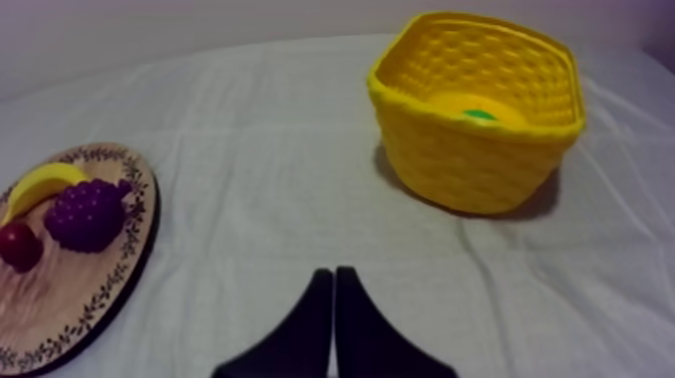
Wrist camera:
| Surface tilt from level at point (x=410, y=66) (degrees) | 82° |
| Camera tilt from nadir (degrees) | 43° |
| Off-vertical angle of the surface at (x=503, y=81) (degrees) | 9° |
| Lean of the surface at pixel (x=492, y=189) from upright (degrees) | 6° |
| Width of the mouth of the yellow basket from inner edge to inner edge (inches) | 8.4 inches |
